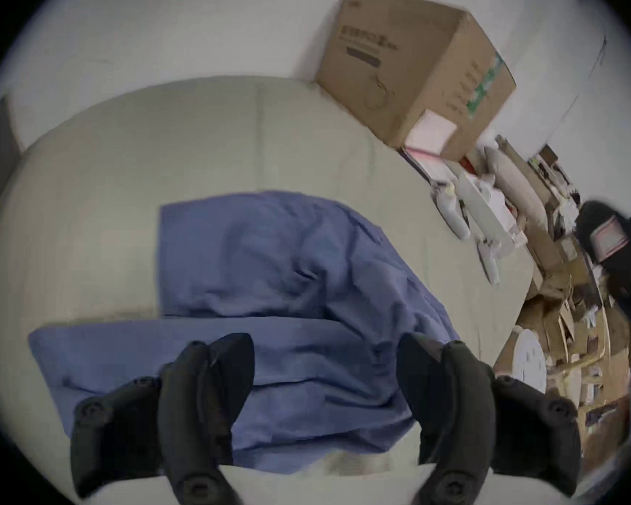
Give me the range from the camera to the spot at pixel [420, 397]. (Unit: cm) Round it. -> about 7 cm
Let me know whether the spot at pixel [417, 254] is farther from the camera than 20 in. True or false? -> false
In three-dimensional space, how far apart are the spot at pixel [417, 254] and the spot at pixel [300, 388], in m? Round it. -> about 0.29 m
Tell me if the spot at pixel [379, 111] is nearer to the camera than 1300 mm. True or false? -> true
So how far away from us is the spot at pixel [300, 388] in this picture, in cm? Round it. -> about 19 cm
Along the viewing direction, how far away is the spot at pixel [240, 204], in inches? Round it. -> about 11 in
